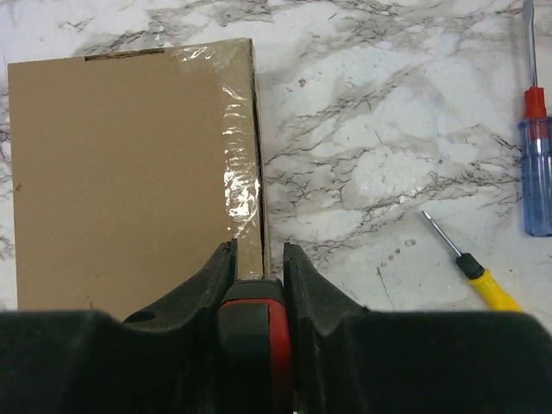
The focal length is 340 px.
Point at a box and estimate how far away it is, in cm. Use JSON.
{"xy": [136, 163], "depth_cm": 24.0}
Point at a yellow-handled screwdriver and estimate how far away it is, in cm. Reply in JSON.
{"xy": [498, 301], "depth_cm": 26.6}
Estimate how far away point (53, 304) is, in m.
0.240
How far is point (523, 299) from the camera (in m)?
0.280
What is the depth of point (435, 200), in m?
0.287
